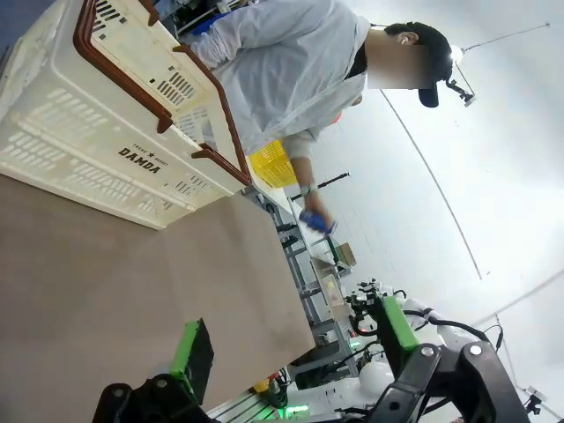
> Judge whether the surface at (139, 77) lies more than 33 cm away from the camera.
Yes
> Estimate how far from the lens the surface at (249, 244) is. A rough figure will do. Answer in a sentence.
Along the camera's viewing axis, the surface at (249, 244) is 101 cm out.
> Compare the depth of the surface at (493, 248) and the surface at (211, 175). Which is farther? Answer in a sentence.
Of the two, the surface at (493, 248) and the surface at (211, 175), the farther is the surface at (493, 248).
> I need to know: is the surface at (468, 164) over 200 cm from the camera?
Yes
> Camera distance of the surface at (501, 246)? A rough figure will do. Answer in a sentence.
The camera is separated from the surface at (501, 246) by 363 cm.
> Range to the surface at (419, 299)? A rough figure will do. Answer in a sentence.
Looking through the camera, the surface at (419, 299) is about 400 cm away.
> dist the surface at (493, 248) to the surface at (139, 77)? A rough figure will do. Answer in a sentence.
Measured in 3D, the distance from the surface at (493, 248) to the surface at (139, 77) is 449 cm.
